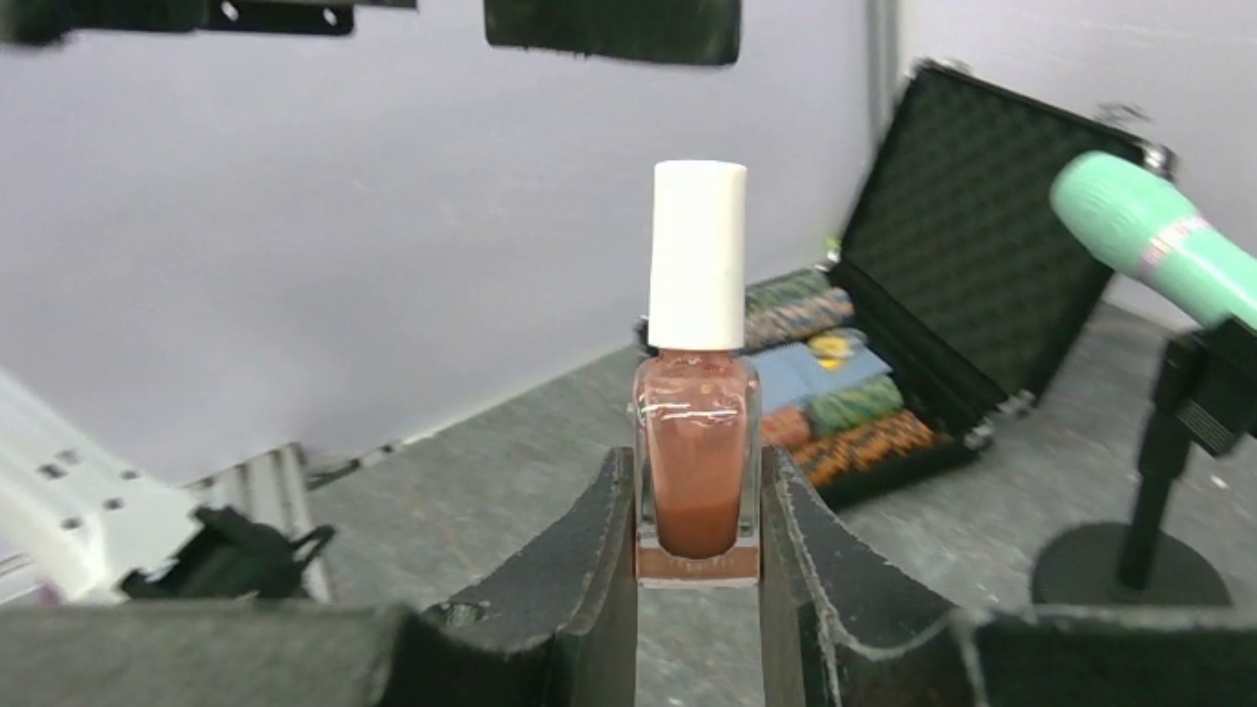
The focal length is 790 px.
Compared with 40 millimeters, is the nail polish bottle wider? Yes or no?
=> no
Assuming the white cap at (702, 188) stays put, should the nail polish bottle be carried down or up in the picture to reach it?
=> up
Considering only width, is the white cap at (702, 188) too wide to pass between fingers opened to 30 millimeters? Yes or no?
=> no
